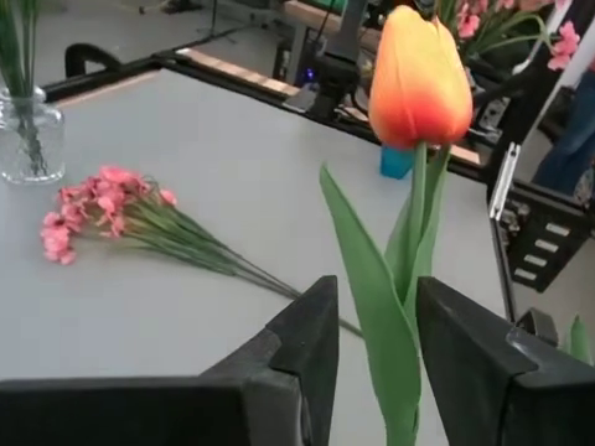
The green tulip stem near x=418, y=236 is how far from the camera? Measure in mm. Tell me briefly. Answer: That's 119 mm.
So how far is the green tulip stem near x=418, y=236 from the orange tulip near x=419, y=76? Measure in mm. Tell me briefly. Answer: They're about 48 mm apart.
Say the depth of the spot at pixel x=193, y=250. Measure in mm. Tell me briefly. Answer: Estimated at 456 mm.
depth of the orange tulip near x=419, y=76
Measure in mm. Tell me briefly. Answer: That's 116 mm.
